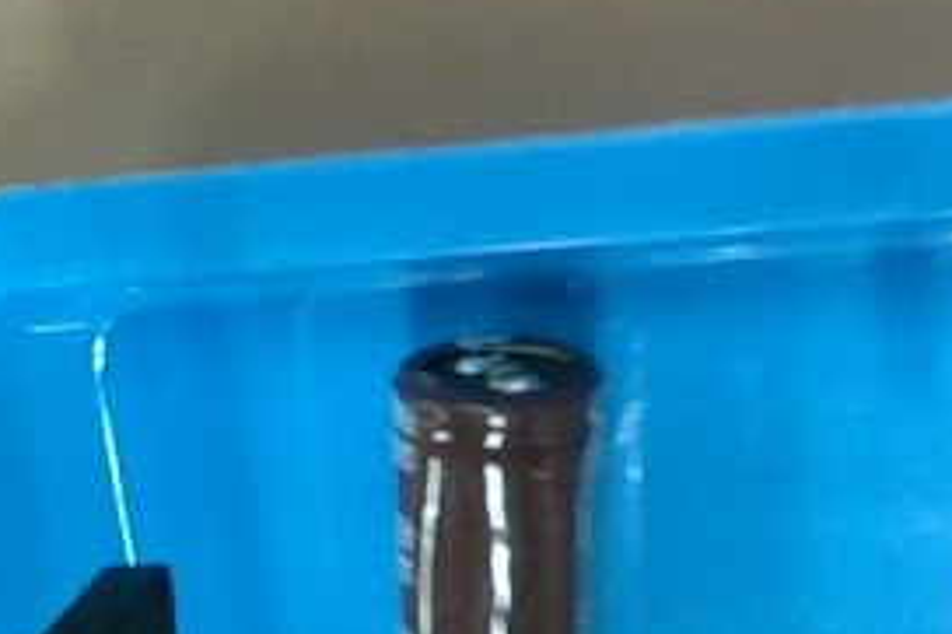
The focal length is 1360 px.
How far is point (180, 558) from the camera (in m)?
0.225
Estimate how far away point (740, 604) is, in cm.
20.8
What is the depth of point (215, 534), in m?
0.224
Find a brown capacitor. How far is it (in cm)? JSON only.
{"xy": [495, 579], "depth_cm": 18.8}
